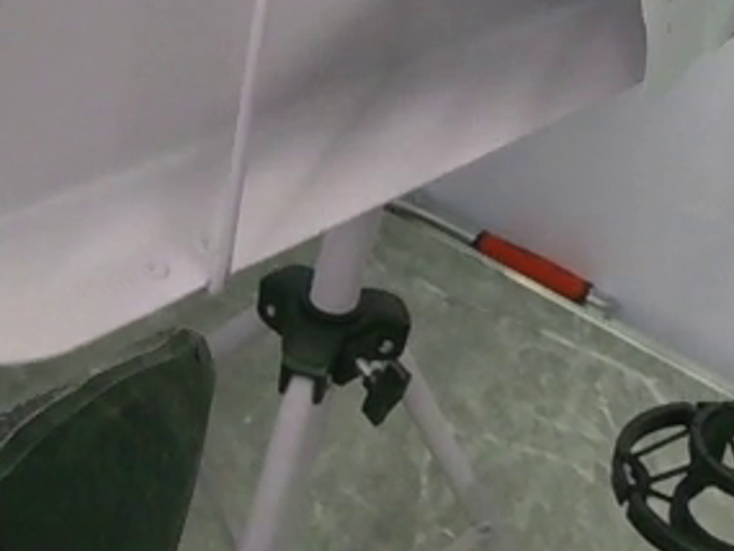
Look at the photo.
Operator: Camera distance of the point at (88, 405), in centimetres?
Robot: 11.8 cm, roughly.
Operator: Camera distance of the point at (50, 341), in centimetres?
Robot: 22.9 cm, roughly.
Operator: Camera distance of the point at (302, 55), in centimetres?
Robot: 27.6 cm, roughly.
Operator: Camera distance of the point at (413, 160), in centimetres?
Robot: 28.5 cm, roughly.
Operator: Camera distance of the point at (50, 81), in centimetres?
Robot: 23.0 cm, roughly.
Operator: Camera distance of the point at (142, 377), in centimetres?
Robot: 13.2 cm, roughly.
